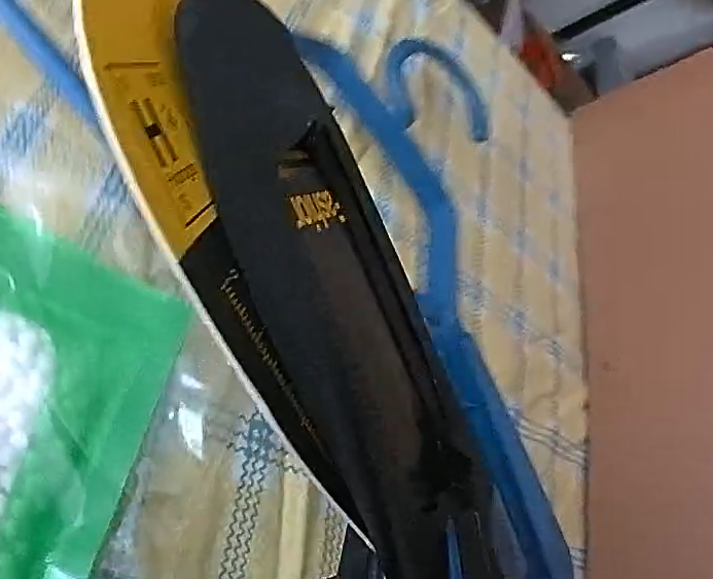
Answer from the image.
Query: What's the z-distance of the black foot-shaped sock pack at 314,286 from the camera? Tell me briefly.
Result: The black foot-shaped sock pack at 314,286 appears at a camera distance of 10.8 cm.
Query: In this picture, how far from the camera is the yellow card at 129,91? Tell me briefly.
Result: The depth of the yellow card at 129,91 is 8.8 cm.
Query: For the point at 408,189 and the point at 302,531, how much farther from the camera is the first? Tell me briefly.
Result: The range offset of the point at 408,189 beyond the point at 302,531 is 8.3 cm.
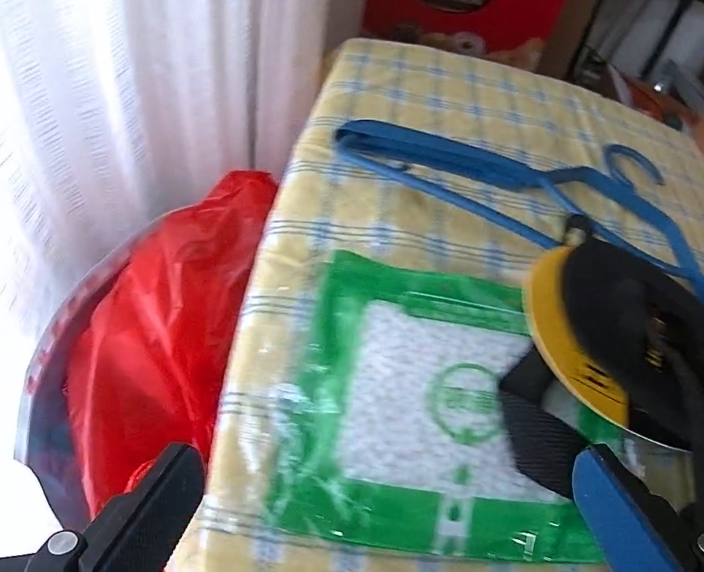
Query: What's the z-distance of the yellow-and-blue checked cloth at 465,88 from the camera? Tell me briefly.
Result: The yellow-and-blue checked cloth at 465,88 appears at a camera distance of 32.0 cm.
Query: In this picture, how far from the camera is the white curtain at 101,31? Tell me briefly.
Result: The depth of the white curtain at 101,31 is 24.2 cm.
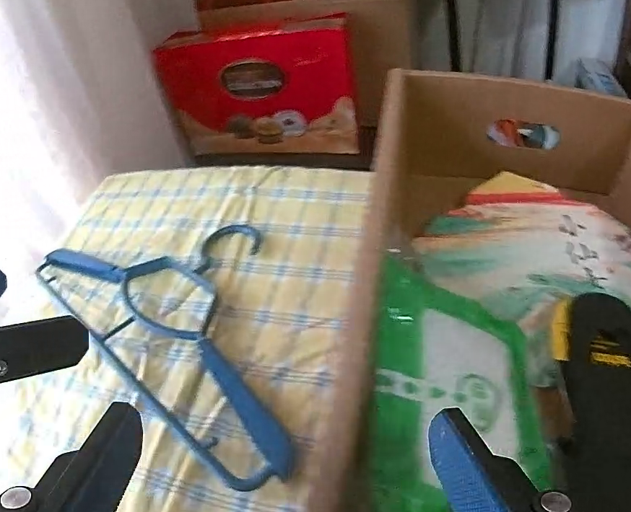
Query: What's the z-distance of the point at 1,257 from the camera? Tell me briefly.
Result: The point at 1,257 appears at a camera distance of 52.9 cm.
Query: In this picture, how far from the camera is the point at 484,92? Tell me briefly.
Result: The depth of the point at 484,92 is 34.9 cm.
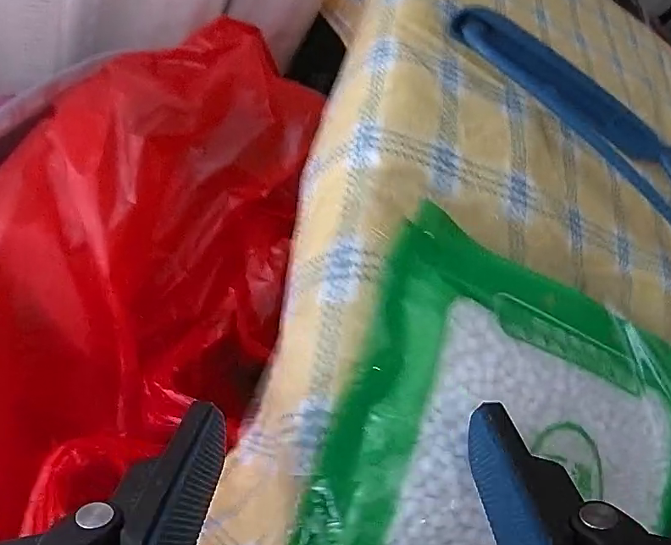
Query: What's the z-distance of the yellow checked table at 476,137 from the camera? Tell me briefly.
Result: The yellow checked table at 476,137 appears at a camera distance of 18.1 cm.
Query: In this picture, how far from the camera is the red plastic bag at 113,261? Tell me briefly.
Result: The depth of the red plastic bag at 113,261 is 23.6 cm.
